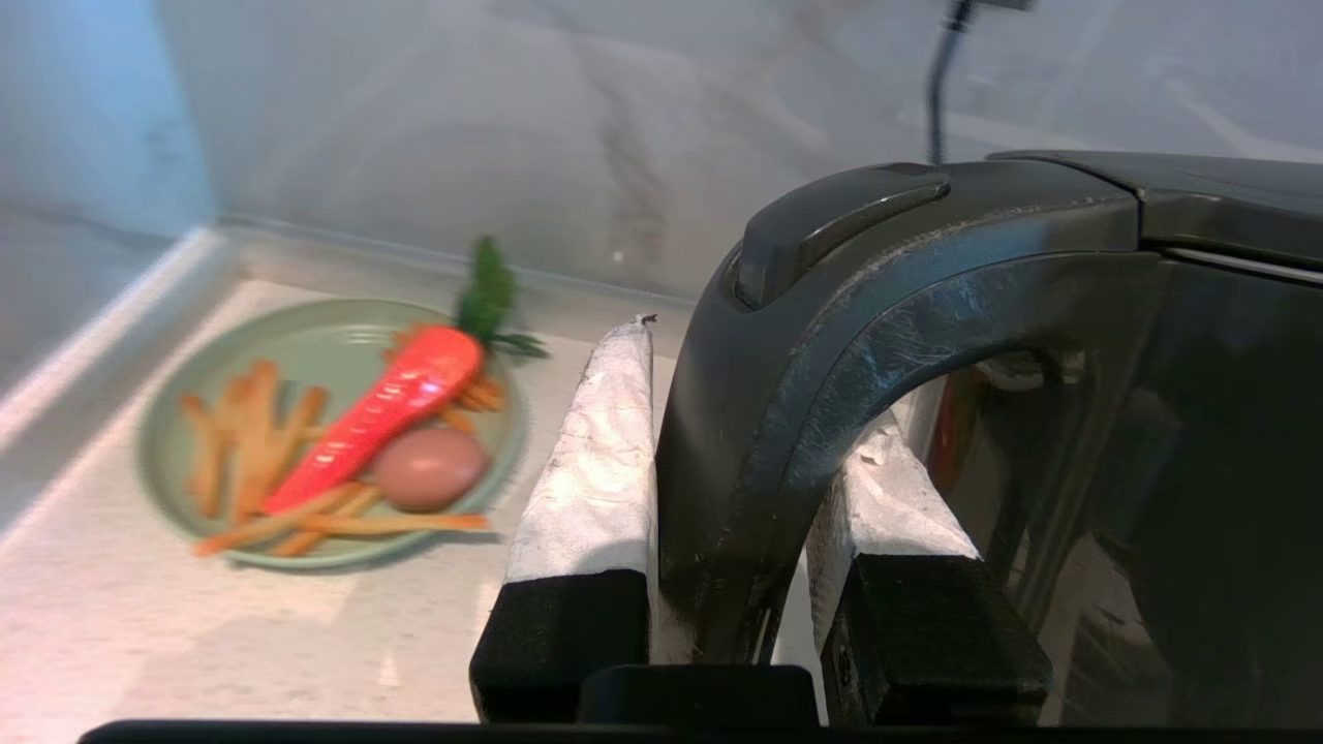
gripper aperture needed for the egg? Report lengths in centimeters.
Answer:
roughly 5.4 cm
